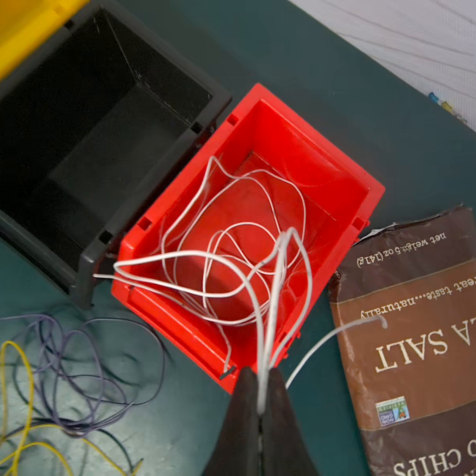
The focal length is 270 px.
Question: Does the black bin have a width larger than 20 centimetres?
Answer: No

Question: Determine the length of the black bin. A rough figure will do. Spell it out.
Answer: Eighteen centimetres

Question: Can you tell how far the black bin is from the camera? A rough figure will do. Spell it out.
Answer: Twenty-four centimetres

